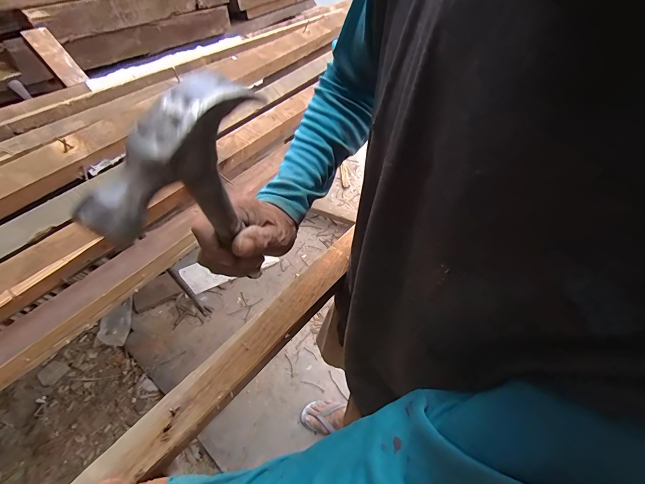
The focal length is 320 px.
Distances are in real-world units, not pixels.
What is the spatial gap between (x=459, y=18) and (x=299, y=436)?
1.16m

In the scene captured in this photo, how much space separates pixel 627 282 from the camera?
117mm

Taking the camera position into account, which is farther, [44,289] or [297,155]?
[44,289]

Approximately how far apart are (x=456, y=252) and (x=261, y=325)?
373 mm

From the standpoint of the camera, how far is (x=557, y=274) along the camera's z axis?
0.14 metres

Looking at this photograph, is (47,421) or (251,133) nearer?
(251,133)

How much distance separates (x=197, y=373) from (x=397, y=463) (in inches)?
12.23

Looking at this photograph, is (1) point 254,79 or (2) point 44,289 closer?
(2) point 44,289

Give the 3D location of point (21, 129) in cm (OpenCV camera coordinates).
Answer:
(-60.4, -22.6, 64.6)

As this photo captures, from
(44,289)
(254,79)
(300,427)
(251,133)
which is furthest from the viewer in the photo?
(300,427)

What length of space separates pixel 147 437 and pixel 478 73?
0.49 m

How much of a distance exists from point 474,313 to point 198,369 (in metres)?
0.39

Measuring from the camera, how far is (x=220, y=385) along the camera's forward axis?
434 mm

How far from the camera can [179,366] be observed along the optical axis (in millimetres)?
1195

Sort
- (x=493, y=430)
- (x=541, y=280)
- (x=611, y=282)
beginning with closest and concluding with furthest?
(x=611, y=282) < (x=541, y=280) < (x=493, y=430)

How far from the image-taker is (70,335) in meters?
0.49

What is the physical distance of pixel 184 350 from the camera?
1.26 meters

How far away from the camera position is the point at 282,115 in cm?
80.5

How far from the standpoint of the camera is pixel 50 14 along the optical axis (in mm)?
872

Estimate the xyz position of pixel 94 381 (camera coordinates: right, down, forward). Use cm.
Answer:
(-83.6, 51.1, 118.2)

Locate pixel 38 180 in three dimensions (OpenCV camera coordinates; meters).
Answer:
(-0.471, -0.102, 0.534)

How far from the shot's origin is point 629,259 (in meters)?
0.12

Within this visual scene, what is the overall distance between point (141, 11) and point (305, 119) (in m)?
1.00
